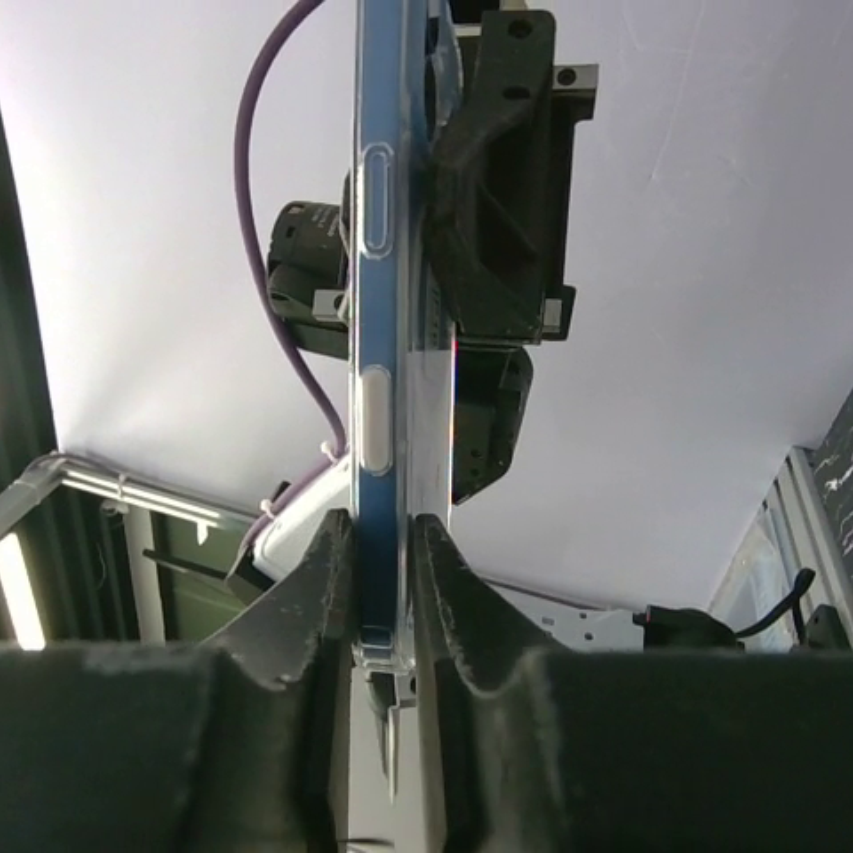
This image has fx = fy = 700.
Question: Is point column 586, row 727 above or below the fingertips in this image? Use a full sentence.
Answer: In the image, point column 586, row 727 is below the fingertips.

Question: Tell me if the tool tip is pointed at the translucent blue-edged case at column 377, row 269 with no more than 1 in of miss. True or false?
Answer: False.

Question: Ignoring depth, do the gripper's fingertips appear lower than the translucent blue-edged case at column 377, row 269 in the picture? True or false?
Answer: True.

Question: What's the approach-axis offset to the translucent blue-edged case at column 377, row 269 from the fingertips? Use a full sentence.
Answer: In the gripper's forward direction, the gap from the tips to the translucent blue-edged case at column 377, row 269 measures 2.2 cm.

